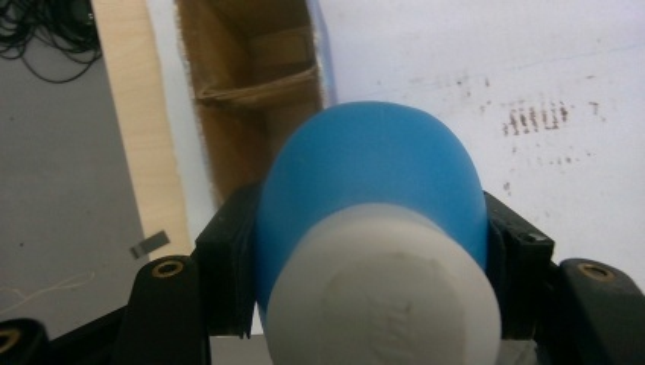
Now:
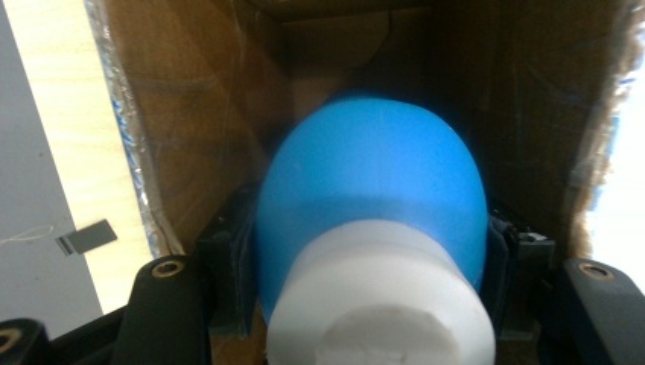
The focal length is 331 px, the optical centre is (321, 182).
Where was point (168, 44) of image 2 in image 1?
[214, 132]
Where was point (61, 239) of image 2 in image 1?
[132, 248]
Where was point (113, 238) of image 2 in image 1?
[167, 241]
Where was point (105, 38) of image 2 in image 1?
[200, 133]
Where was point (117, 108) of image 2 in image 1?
[203, 151]
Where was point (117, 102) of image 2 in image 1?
[203, 149]
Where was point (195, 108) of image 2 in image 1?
[222, 151]
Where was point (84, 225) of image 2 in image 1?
[150, 235]
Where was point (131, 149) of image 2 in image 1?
[206, 162]
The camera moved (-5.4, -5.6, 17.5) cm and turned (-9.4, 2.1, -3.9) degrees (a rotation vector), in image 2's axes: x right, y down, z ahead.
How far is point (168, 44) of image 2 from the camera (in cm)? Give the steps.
Same point in image 1: (214, 132)
Lens distortion: small
Without the rotation = (214, 132) rotated by (9.4, -2.1, 3.9) degrees = (201, 65)
Shift in x = 201 - 168 = 33 px
Pixels from centre = 201 - 321 = -120 px
Depth = (focal length · move right - pixels from centre · move ahead) / shift = (331 · (-5.4) - (-120) · 17.5) / 33 = (-1787.4 - (-2100)) / 33 = 312.6 / 33 = 9.5 cm
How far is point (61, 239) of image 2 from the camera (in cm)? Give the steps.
Same point in image 1: (132, 248)
Lens distortion: small
Without the rotation = (132, 248) rotated by (9.4, -2.1, 3.9) degrees = (116, 180)
Shift in y = 180 - 239 = -59 px
Pixels from centre = 180 - 182 = -2 px
Depth = (focal length · move down - pixels from centre · move ahead) / shift = (331 · (-5.6) - (-2) · 17.5) / (-59) = (-1853.6 - (-35)) / (-59) = -1818.6 / (-59) = 30.8 cm
